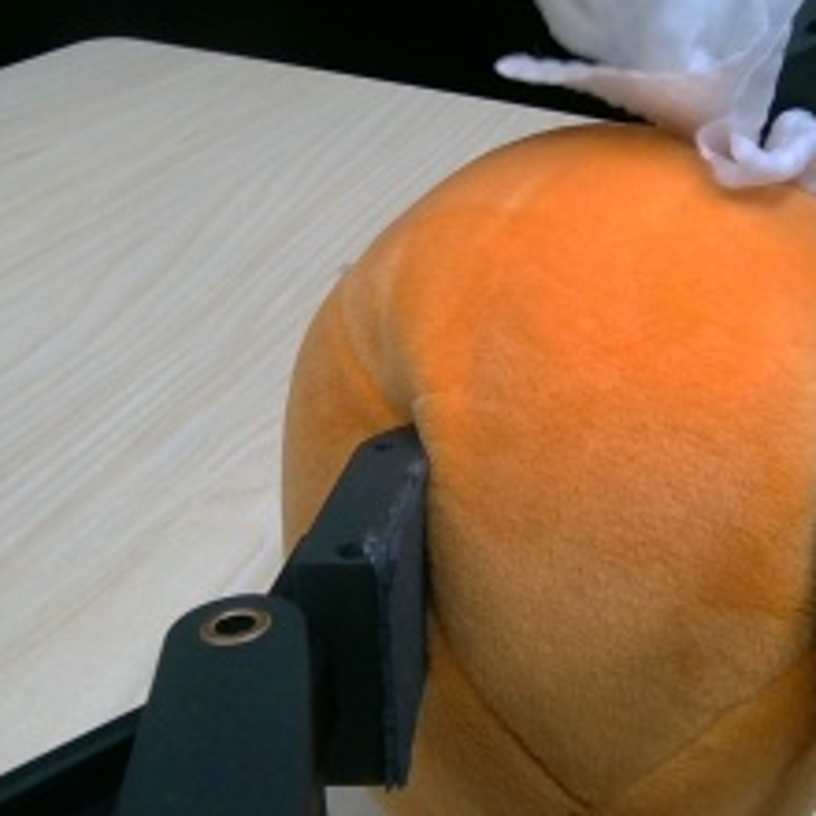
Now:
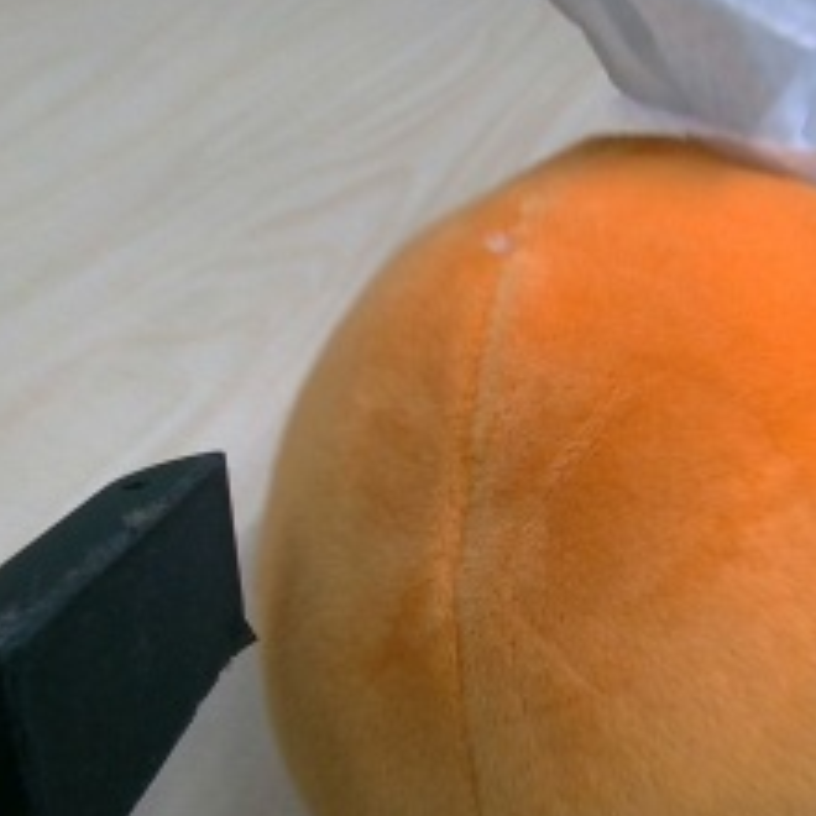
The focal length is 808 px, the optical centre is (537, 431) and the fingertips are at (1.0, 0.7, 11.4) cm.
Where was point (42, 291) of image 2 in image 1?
[136, 461]
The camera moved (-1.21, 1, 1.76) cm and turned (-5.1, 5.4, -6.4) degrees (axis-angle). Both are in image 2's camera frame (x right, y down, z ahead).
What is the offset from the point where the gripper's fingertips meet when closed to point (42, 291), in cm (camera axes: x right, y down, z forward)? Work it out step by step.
In image 1: (136, 461)
Lens distortion: small
Without the rotation = (136, 461) rotated by (5.1, -5.4, 6.4) degrees = (38, 337)
Shift in y = 337 - 291 = 46 px
Pixels from centre = 337 - 431 = -94 px
Depth = (focal length × move down - pixels from centre × move ahead) / shift = (808 × 1 - (-94) × 1.76) / 46 = (808 - (-165.44)) / 46 = 973.44 / 46 = 21.2 cm
Right of the camera = (x - centre x) × depth / focal length = (42 - 537) × 21.2 / 808 = -13.0 cm
Down from the camera = (y - centre y) × depth / focal length = (291 - 431) × 21.2 / 808 = -3.7 cm
From the fingertips = (right, down, depth) - fingertips = (-13.0, -3.7, 21.2) - (1.0, 0.7, 11.4) = (-14.0, -4.4, 9.8) cm
Would the fingertips close on that exact spot? no
